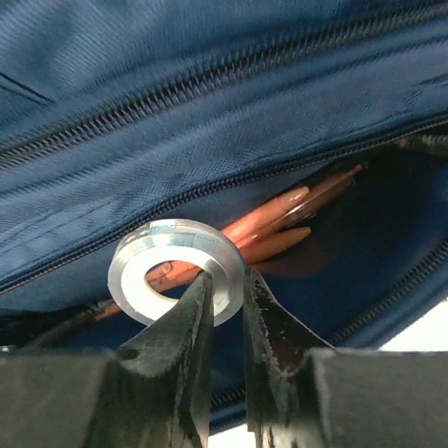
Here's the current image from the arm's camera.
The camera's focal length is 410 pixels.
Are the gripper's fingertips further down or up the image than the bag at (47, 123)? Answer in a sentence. The gripper's fingertips are further down in the image.
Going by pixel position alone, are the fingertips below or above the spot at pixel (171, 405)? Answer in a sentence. In the image, the fingertips are above the spot at pixel (171, 405).
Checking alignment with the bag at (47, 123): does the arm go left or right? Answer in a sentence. I'm going with left.
